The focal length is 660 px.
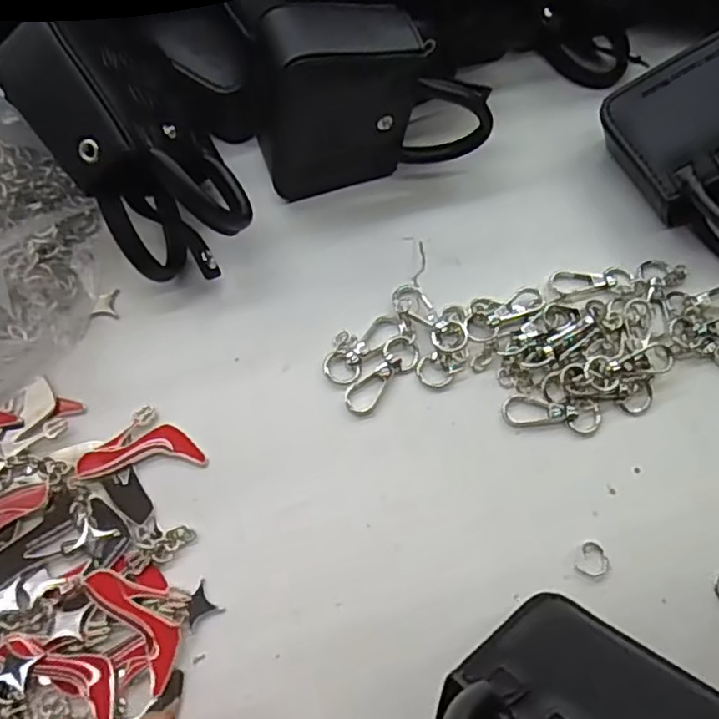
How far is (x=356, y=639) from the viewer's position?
23.5 centimetres

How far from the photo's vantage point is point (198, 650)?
0.228 metres

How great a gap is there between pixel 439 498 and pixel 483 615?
1.76 inches

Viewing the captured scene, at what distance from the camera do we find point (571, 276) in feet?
0.986

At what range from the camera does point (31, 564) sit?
23.6cm

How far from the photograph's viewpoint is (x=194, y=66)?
0.298 metres

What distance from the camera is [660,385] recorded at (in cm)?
27.8

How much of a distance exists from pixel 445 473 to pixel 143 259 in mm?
151

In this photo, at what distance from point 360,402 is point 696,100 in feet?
0.648

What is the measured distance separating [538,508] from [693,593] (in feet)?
0.210

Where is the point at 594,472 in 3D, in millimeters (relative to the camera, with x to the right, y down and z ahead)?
(94, 45, 264)

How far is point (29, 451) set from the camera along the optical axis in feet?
0.832

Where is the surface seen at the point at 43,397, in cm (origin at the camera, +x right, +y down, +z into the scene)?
(-12.6, 1.5, 26.3)

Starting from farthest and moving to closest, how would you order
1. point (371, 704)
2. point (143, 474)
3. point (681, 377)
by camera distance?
point (681, 377)
point (143, 474)
point (371, 704)

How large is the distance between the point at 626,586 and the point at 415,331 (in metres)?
0.130

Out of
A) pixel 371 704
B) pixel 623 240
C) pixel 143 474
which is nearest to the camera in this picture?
pixel 371 704

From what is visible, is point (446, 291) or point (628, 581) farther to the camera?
point (446, 291)

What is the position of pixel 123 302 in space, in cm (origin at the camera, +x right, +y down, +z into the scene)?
(-10.3, -2.5, 28.7)

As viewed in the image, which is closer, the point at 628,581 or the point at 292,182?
the point at 628,581

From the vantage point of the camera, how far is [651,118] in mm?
295

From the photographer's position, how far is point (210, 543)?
24.6 centimetres

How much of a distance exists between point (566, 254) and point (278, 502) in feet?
0.564

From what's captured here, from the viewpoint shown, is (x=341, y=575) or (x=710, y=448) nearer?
(x=341, y=575)
